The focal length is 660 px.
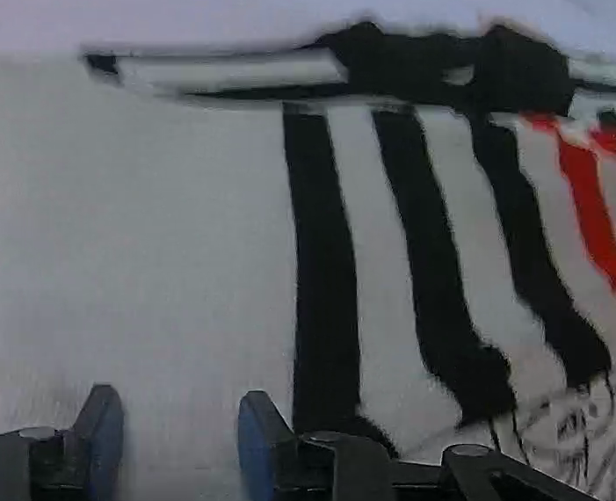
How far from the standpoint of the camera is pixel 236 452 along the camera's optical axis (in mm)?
149

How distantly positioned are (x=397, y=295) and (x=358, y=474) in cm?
10.9

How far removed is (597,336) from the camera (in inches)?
8.04

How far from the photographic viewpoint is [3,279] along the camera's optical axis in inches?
6.91

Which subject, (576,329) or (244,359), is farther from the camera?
(576,329)

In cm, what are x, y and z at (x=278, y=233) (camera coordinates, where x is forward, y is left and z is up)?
(20.2, 0.9, 0.5)

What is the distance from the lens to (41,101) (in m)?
0.223

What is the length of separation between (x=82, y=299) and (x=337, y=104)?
16.8 centimetres

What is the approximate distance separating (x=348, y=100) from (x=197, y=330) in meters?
0.165

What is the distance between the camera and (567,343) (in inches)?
7.93

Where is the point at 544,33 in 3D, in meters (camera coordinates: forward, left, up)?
(0.428, -0.172, 0.150)

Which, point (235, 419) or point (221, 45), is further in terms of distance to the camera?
point (221, 45)

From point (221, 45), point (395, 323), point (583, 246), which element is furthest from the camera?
point (221, 45)

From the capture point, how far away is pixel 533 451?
180mm

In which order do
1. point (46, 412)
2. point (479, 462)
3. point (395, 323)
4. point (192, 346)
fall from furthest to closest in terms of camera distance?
point (395, 323) > point (192, 346) > point (46, 412) > point (479, 462)

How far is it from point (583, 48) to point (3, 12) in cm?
38.1

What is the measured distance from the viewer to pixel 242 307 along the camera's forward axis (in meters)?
0.178

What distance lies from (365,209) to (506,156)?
0.072 meters

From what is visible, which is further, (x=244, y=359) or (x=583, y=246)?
(x=583, y=246)

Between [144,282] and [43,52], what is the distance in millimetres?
183

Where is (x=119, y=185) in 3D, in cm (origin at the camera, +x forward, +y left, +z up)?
(20.0, 5.8, 2.0)

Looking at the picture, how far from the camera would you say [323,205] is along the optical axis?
218 mm

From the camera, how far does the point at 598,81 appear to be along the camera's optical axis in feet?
1.244
